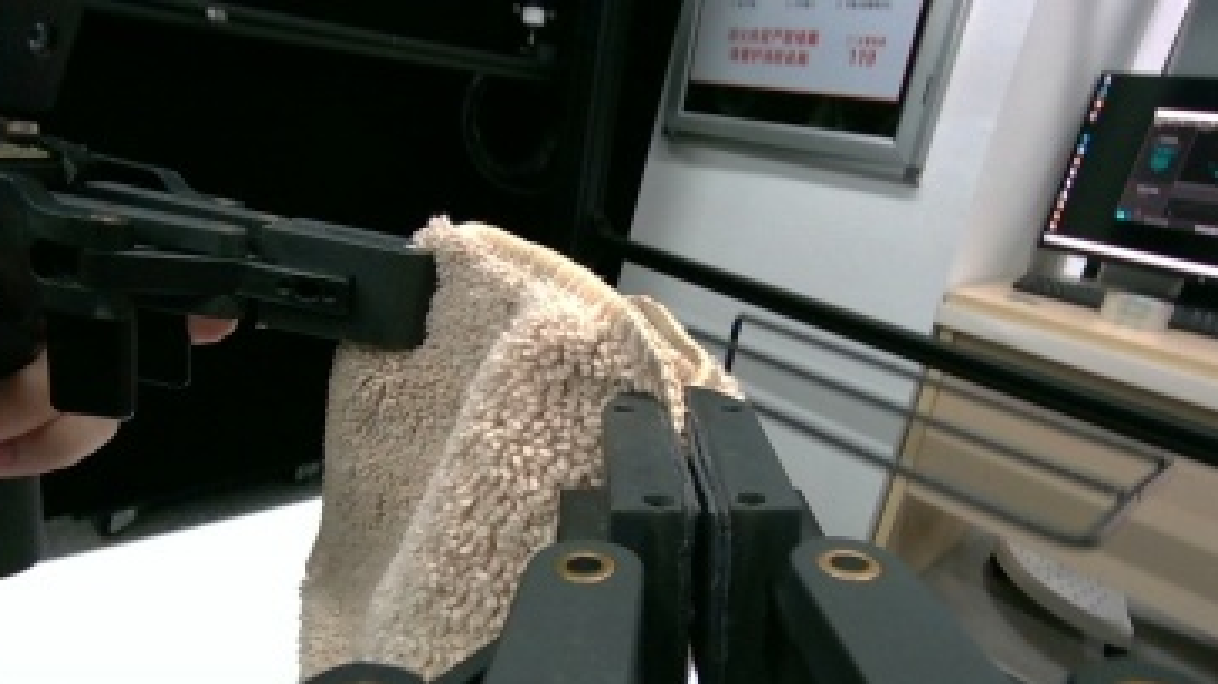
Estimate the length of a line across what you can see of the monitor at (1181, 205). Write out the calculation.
Actual span ≈ 36.7 cm
Edges: (1178, 275), (1188, 77)
Apparent span = √((1188 - 1178)² + (275 - 77)²) = 198 px
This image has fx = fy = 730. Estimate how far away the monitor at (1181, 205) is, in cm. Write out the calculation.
Depth = focal length × actual span / apparent span = 730 × 36.7 / 198 = 135.3 cm
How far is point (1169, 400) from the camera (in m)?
1.113
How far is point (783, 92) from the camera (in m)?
1.490
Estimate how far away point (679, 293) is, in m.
1.705
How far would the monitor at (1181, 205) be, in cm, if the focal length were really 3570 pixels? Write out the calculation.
Depth = focal length × actual span / apparent span = 3570 × 36.7 / 198 = 661.7 cm
